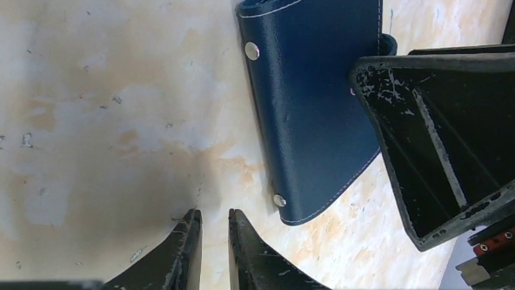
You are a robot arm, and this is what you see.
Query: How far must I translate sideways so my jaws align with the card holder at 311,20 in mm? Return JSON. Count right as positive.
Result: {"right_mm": 37}
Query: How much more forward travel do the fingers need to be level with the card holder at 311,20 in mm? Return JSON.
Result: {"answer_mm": 53}
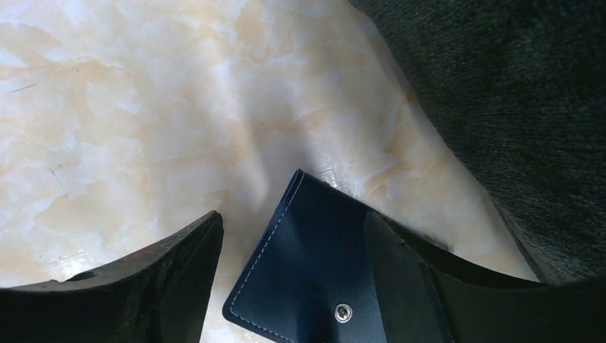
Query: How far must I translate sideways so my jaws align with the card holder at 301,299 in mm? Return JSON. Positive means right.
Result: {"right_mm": 3}
